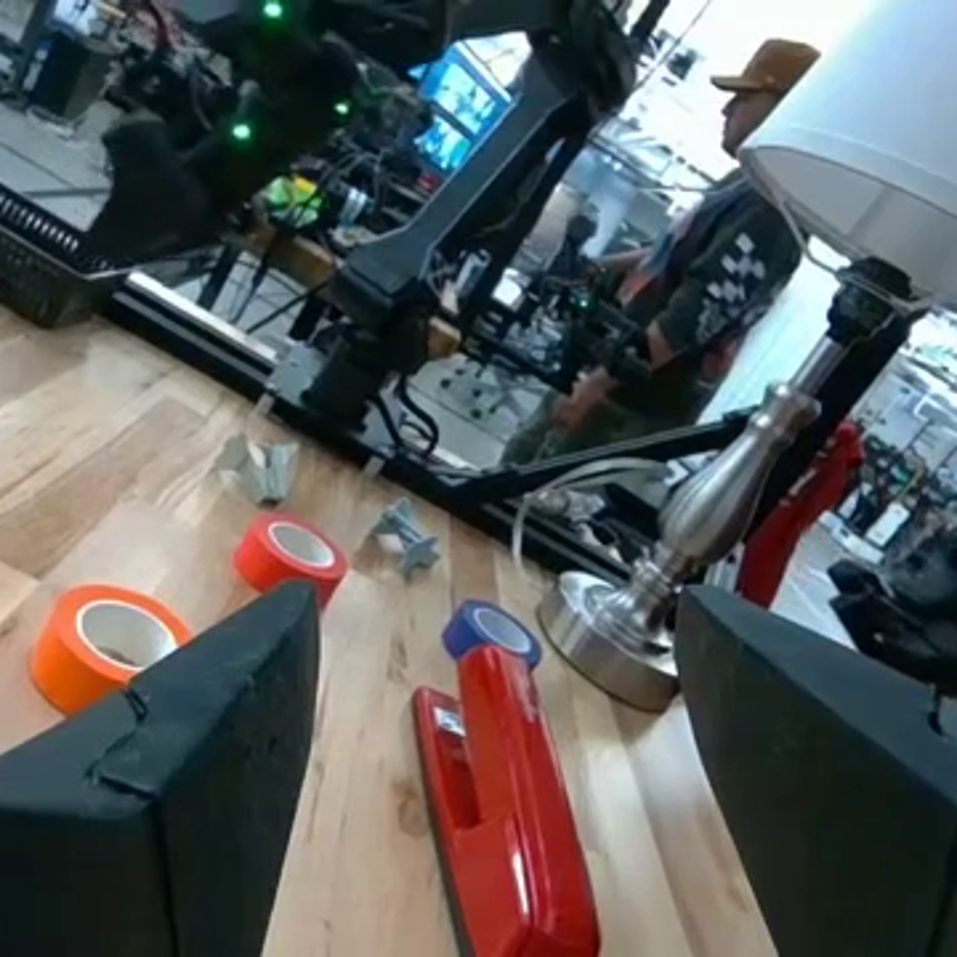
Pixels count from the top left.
Prompt: L/R offset to the orange tape roll at (112, 628) from the tips, in m? No need to be exact.
Response: 0.14 metres left

Prompt: If we only count the gripper's forward direction, how far is the orange tape roll at (112, 628) from the fingertips, in m? No need to be exact.
Response: 0.22 metres

